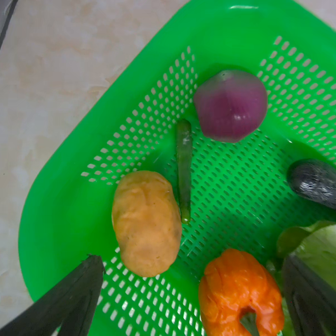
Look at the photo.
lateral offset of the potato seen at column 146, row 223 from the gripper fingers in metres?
0.034 meters left
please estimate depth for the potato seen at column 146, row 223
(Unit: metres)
0.156 meters
